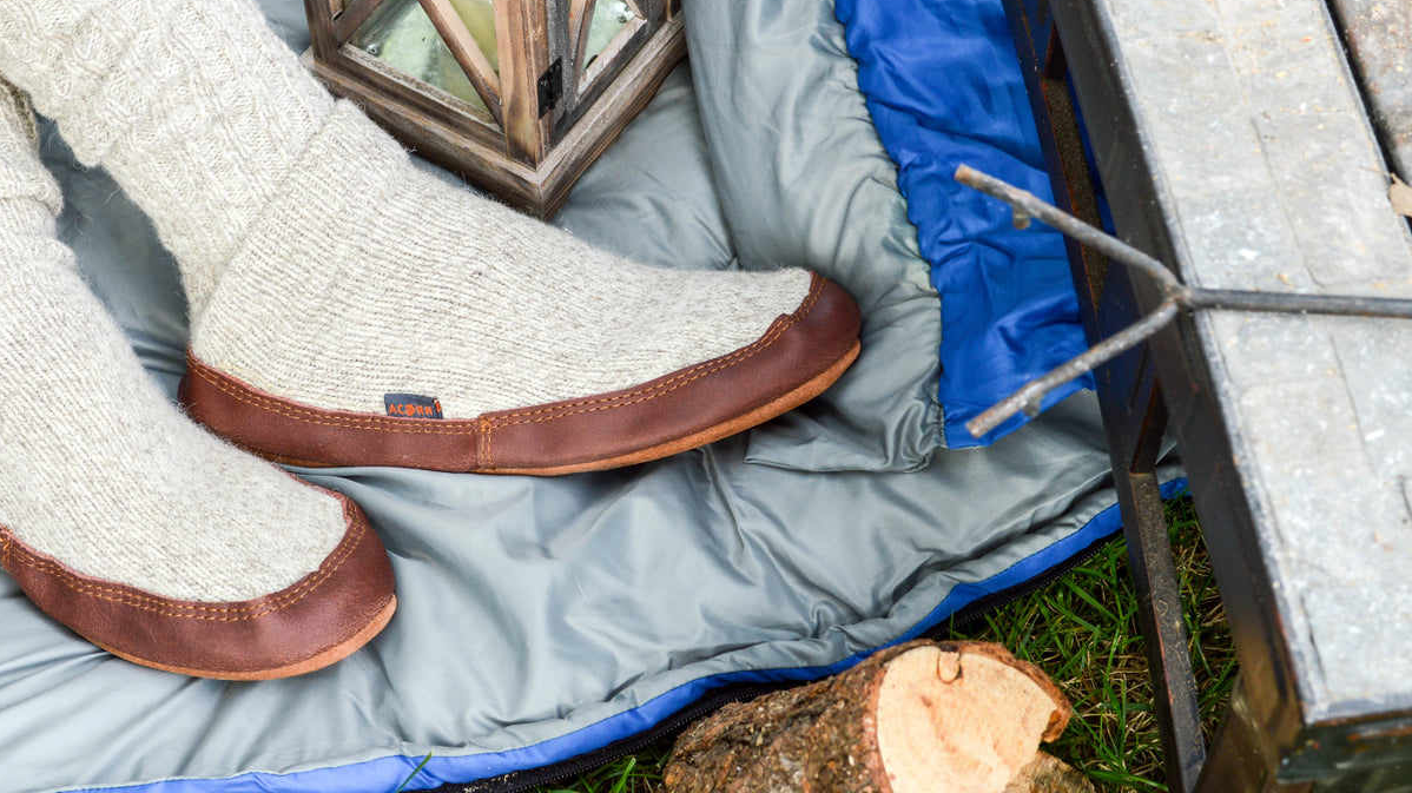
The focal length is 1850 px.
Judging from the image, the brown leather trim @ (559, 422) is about 25.4cm long.
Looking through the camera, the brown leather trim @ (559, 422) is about 71.8cm away.
